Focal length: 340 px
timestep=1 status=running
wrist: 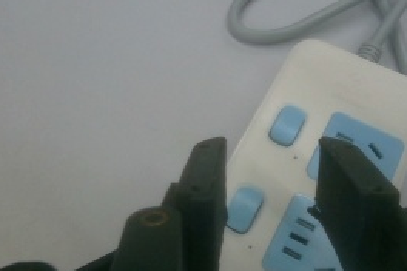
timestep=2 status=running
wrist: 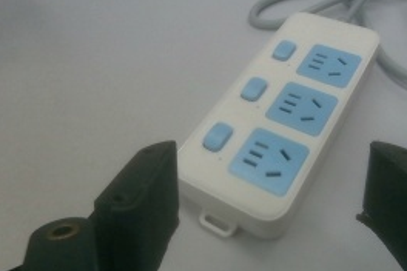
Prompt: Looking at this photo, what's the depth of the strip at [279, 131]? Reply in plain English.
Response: 192mm or so.

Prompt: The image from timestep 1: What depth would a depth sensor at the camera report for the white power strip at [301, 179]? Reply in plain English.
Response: It's 142mm away.

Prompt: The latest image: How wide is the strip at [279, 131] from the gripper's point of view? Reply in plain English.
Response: It measures about 72mm.

